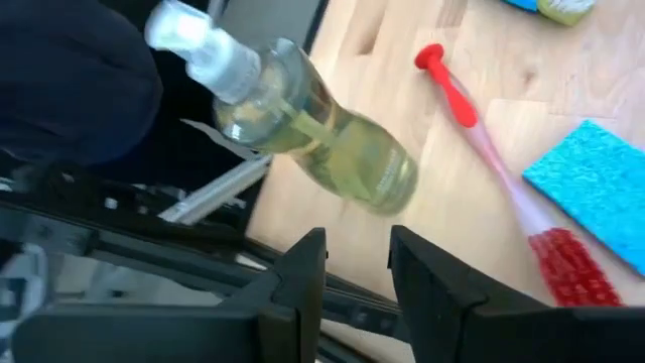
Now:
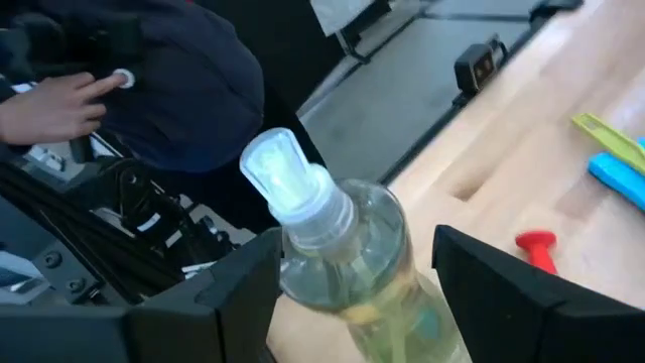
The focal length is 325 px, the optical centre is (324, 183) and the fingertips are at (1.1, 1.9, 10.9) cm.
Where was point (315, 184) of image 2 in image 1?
[217, 43]
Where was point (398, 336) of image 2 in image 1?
[346, 162]
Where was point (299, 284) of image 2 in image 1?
[243, 135]
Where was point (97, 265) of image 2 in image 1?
[83, 223]
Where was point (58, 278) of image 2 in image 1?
[59, 244]
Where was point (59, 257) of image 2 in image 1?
[46, 227]
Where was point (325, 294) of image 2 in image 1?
[262, 132]
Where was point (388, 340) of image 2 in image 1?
[339, 167]
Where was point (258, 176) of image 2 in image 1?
[170, 49]
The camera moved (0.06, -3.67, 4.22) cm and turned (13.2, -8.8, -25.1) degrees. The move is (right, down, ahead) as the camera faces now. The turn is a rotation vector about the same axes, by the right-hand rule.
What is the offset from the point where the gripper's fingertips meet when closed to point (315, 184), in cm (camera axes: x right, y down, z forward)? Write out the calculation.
Match in image 1: (217, 43)
Lens distortion: small
Without the rotation = (217, 43) rotated by (-13.2, 8.8, 25.1) degrees = (321, 107)
Shift in y = 107 - 184 = -77 px
Pixels from centre = 107 - 183 = -76 px
Depth = (focal length * move down - pixels from centre * move ahead) / shift = (325 * (-3.67) - (-76) * 4.22) / (-77) = (-1192.75 - (-320.72)) / (-77) = -872.03 / (-77) = 11.3 cm
Right of the camera = (x - centre x) * depth / focal length = (315 - 324) * 11.3 / 325 = -0.3 cm
Down from the camera = (y - centre y) * depth / focal length = (184 - 183) * 11.3 / 325 = 0.0 cm
Offset = (right, down, depth) - fingertips = (-0.3, 0.0, 11.3) - (1.1, 1.9, 10.9) = (-1.4, -1.9, 0.4) cm
Between the fingers? maybe
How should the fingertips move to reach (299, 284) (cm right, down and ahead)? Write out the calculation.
Match in image 1: (243, 135)
Lens distortion: small
Without the rotation = (243, 135) rotated by (-13.2, 8.8, 25.1) degrees = (305, 190)
Shift in y = 190 - 284 = -94 px
Pixels from centre = 190 - 183 = 7 px
Depth = (focal length * move down - pixels from centre * move ahead) / shift = (325 * (-3.67) - 7 * 4.22) / (-94) = (-1192.75 - 29.54) / (-94) = -1222.29 / (-94) = 13.0 cm
Right of the camera = (x - centre x) * depth / focal length = (299 - 324) * 13.0 / 325 = -1.0 cm
Down from the camera = (y - centre y) * depth / focal length = (284 - 183) * 13.0 / 325 = 4.0 cm
Offset = (right, down, depth) - fingertips = (-1.0, 4.0, 13.0) - (1.1, 1.9, 10.9) = (-2.1, 2.1, 2.1) cm
Between the fingers? no
